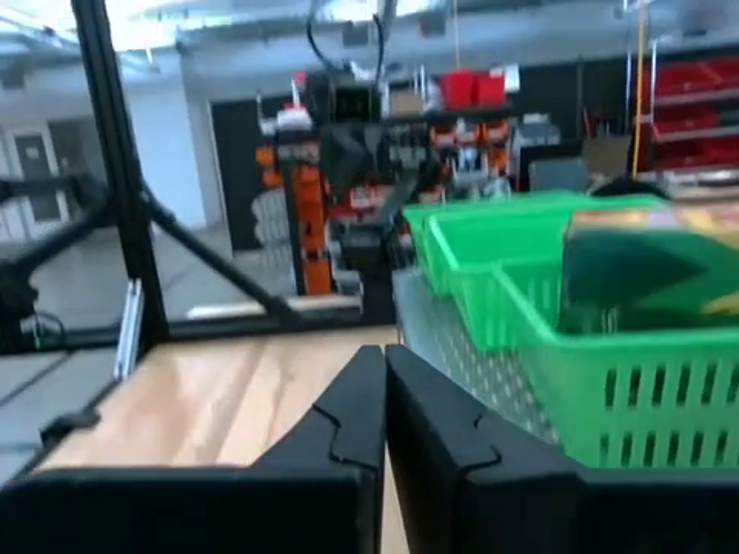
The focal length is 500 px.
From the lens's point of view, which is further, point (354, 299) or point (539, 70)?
point (539, 70)

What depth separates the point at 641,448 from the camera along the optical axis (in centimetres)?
16.8

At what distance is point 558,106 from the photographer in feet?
12.904

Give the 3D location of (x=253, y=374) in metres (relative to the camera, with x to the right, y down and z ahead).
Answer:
(-0.150, 0.126, 0.630)

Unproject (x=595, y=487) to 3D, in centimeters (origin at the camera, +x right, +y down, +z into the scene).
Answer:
(1.6, 1.5, 3.6)

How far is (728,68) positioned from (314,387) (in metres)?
4.292

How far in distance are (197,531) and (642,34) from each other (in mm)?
4726

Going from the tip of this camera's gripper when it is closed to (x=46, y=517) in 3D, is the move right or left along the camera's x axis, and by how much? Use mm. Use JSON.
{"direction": "left", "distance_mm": 25}

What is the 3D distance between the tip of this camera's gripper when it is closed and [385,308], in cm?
64.7

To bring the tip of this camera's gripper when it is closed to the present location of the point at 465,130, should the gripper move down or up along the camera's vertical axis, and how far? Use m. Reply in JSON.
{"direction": "up", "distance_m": 0.647}

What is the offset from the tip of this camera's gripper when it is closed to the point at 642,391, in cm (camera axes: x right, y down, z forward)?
(8.2, 1.6, 5.0)

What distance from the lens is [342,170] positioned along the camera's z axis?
0.543 metres

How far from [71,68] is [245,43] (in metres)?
1.496

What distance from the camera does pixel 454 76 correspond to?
7.054 feet

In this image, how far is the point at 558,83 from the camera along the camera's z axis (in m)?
3.901

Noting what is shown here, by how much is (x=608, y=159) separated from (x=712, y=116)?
178.7cm

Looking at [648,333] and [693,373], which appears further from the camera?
[648,333]

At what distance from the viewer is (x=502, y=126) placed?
2185 mm

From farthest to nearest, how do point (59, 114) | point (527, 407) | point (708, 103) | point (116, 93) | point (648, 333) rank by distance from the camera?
point (59, 114) > point (708, 103) > point (116, 93) > point (527, 407) > point (648, 333)

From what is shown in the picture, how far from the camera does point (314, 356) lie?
0.676m

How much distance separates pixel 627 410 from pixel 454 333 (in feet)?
0.521

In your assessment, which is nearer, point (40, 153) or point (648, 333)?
point (648, 333)

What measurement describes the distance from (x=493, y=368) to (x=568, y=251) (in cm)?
10.2

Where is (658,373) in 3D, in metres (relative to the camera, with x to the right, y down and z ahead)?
(0.087, 0.029, 0.157)

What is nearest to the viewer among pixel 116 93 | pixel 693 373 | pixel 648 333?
pixel 693 373

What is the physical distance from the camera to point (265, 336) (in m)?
0.753

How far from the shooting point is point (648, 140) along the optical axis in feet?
12.180
